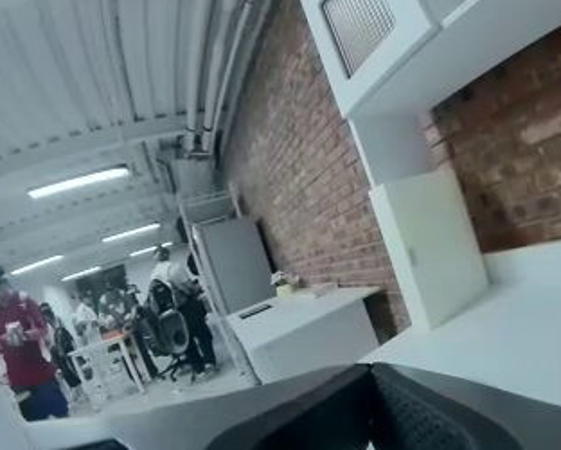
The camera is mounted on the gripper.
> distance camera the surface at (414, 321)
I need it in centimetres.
around 50.5 centimetres
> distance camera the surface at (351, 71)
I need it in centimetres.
around 53.5 centimetres
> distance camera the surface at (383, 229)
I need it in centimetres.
around 52.9 centimetres
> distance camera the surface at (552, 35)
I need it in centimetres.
around 30.6 centimetres
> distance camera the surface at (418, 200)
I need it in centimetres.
around 50.3 centimetres
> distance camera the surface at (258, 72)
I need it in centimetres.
around 184.8 centimetres
